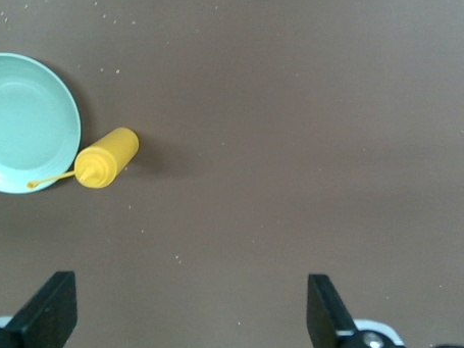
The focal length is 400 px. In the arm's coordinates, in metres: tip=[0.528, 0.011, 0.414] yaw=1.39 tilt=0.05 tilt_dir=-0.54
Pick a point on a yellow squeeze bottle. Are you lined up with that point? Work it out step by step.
Yellow squeeze bottle: pixel (104, 158)
Spot straight below the gripper: (216, 134)
Offset right in the image: about -0.120 m
Offset up in the image: about -0.004 m
Image right, in the arm's axes = (cos(yaw), sin(yaw)) = (cos(1.39), sin(1.39)) = (0.180, 0.984)
Image up, in the arm's axes = (-sin(yaw), cos(yaw)) = (-0.984, 0.180)
Move = offset right * image right + offset up * image up = -0.120 * (0.180, 0.984) + (-0.004) * (-0.984, 0.180) = (-0.018, -0.119) m
New position = tip + move = (0.528, 0.011) + (-0.018, -0.119) = (0.510, -0.108) m
Distance to move = sqrt((-0.018)^2 + (-0.119)^2) = 0.120 m
Lined up (within 0.02 m)? 0.120 >= 0.02, so no
